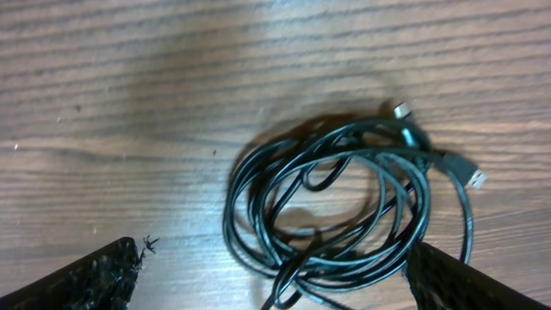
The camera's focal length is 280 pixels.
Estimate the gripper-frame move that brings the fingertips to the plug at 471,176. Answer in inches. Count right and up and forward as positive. +5.2, -0.9, +3.6
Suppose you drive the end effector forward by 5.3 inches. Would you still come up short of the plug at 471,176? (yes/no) No.
